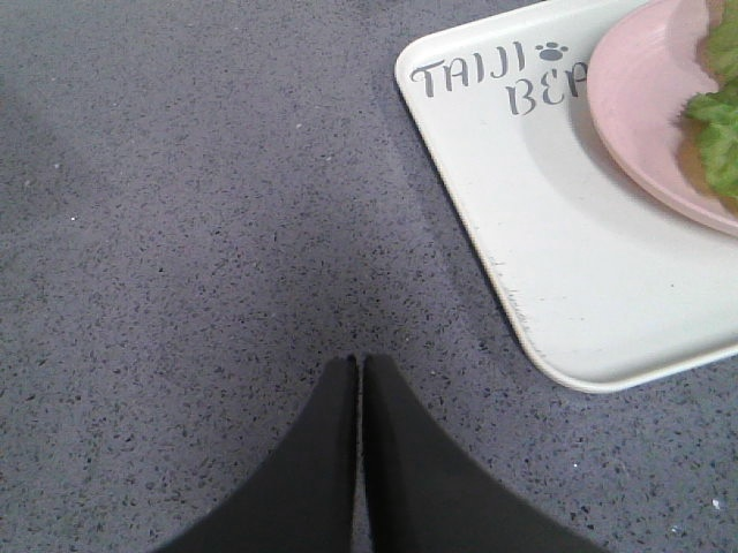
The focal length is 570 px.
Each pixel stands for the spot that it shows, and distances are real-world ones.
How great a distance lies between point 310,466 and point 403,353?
211 millimetres

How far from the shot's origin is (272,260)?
324mm

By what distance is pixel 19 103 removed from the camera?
0.429 metres

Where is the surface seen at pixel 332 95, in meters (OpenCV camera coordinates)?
(-0.016, -0.108, 0.394)

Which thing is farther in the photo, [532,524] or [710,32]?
[710,32]

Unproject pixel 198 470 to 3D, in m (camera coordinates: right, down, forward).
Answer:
(-0.072, 0.101, 0.264)

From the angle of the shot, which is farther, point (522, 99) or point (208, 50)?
point (208, 50)

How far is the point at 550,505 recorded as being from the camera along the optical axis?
0.791ft

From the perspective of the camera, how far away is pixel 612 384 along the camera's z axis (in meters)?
0.258

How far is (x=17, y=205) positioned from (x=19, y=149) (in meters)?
0.053

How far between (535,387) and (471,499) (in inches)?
8.44

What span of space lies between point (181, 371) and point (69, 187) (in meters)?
0.166

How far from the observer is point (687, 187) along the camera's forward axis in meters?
0.306

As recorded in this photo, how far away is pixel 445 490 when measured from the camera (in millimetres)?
71

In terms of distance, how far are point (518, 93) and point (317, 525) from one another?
0.351m

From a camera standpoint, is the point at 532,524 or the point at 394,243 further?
the point at 394,243

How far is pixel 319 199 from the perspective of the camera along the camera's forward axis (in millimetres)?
344

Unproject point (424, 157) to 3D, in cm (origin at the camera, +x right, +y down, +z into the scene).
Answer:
(4.3, -5.8, 35.3)

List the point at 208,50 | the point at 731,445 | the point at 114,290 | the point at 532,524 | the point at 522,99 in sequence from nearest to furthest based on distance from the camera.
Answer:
the point at 532,524, the point at 731,445, the point at 114,290, the point at 522,99, the point at 208,50

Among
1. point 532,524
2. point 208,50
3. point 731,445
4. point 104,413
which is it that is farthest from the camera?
point 208,50

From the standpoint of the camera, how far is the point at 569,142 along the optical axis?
34.3 cm

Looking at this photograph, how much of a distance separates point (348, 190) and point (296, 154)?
0.047 metres

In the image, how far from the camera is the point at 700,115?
1.028ft
